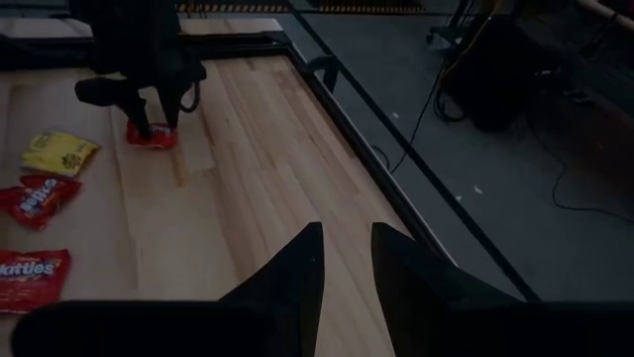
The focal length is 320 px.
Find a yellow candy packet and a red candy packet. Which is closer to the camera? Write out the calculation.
Yellow candy packet: at (57, 154), depth ≈ 45.2 cm
Red candy packet: at (32, 202), depth ≈ 40.0 cm
Depths: 40.0 < 45.2
Closer to the camera: red candy packet
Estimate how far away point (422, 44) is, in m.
3.069
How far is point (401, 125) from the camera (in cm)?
215.0
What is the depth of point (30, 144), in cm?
47.0
